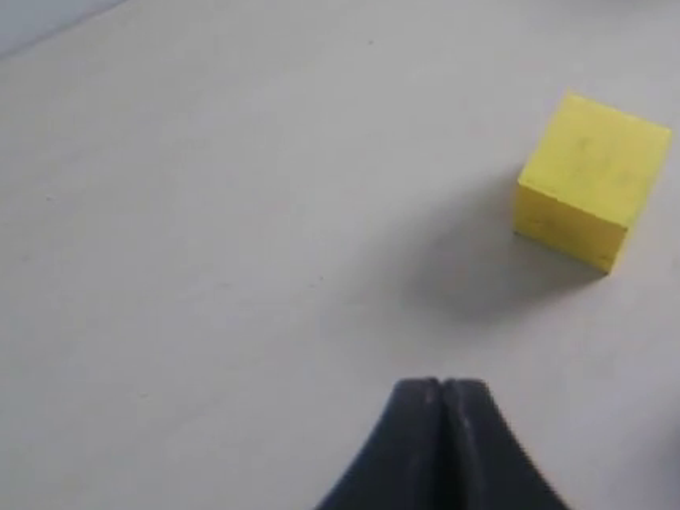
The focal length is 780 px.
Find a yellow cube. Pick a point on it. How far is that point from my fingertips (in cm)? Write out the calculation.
Where the fingertips would meet: at (450, 438), depth ≈ 12.0 cm
Yellow cube: at (586, 184), depth ≈ 38.6 cm
Ahead = object depth - fingertip depth = 38.6 - 12.0 = 26.6 cm
Right of the fingertips ≈ 7.1 cm
Down from the fingertips ≈ -5.4 cm
Distance = sqrt(ahead^2 + right^2 + down^2) = sqrt(26.6^2 + 7.1^2 + (-5.4)^2) = 28.1 cm
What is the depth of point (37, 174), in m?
0.477
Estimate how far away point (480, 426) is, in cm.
9.9
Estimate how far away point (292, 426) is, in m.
0.404
